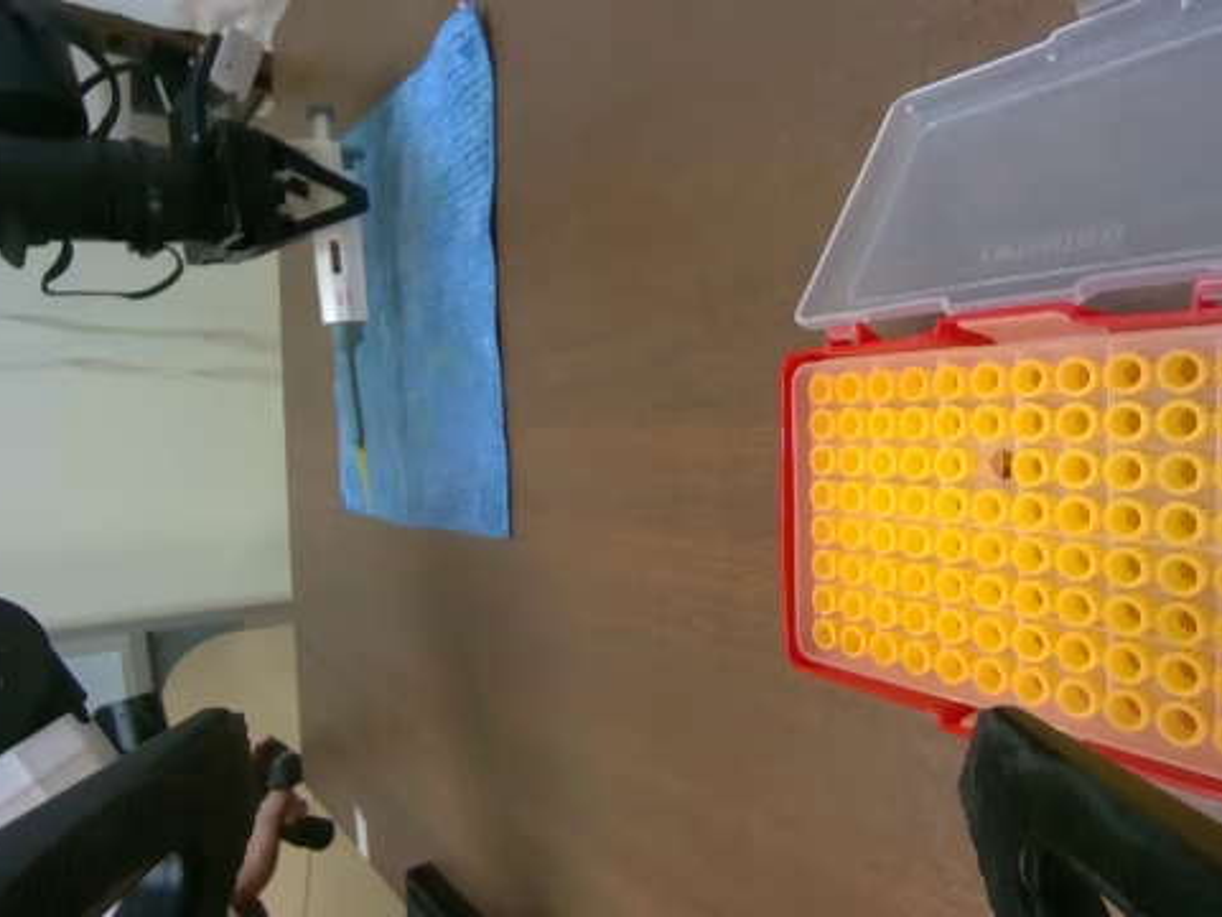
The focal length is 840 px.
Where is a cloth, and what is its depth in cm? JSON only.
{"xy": [426, 355], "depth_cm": 56.1}
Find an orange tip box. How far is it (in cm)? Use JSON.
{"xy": [1101, 495], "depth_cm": 15.8}
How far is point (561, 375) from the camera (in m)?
0.42
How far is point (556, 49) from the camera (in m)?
0.41
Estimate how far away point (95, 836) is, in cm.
7.0
